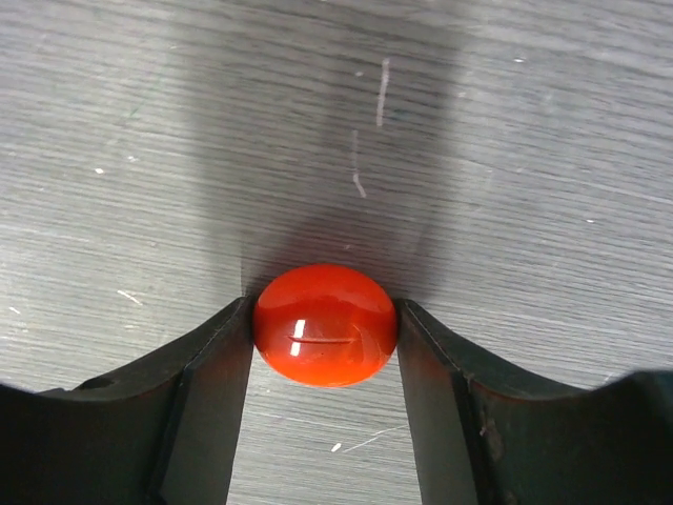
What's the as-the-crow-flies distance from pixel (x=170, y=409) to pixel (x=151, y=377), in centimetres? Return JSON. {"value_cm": 0.7}
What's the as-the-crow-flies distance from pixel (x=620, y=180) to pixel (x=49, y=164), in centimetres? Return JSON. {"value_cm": 16.7}
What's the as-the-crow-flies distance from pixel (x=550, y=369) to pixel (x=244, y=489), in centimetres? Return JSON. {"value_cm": 18.0}
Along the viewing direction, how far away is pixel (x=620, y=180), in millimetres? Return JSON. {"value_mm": 118}
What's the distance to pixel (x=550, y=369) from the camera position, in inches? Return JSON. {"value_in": 6.6}
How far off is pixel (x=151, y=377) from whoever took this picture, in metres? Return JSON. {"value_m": 0.079}
